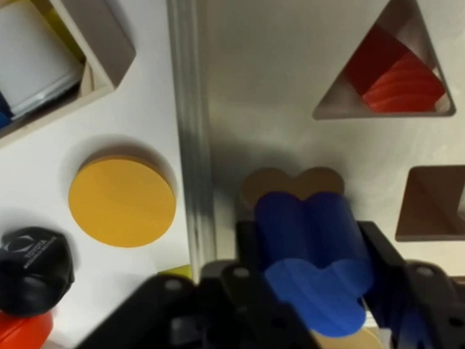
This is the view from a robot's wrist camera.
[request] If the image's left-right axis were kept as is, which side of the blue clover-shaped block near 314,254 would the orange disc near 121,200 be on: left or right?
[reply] Left
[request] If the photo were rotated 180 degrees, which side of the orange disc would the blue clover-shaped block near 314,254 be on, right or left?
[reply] Left
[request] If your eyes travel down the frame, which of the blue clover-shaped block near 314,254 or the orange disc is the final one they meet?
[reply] The blue clover-shaped block
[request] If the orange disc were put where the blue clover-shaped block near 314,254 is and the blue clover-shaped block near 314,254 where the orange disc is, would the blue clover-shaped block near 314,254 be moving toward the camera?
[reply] No
